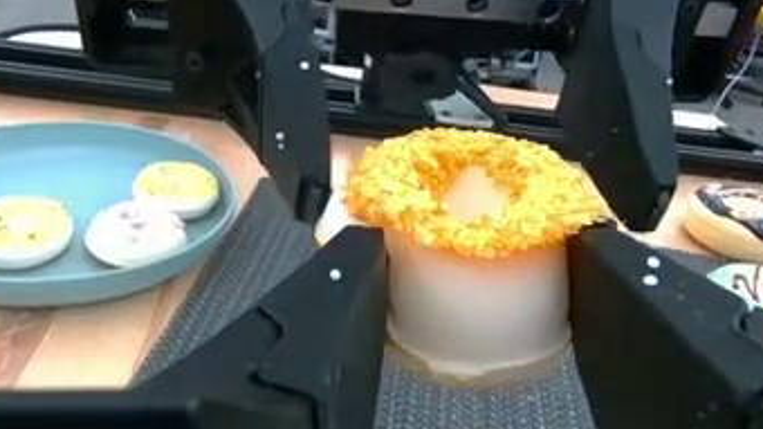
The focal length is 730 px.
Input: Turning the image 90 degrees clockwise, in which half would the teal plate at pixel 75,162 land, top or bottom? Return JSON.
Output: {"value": "top"}
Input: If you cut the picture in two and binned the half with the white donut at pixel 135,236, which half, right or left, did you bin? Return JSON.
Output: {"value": "left"}
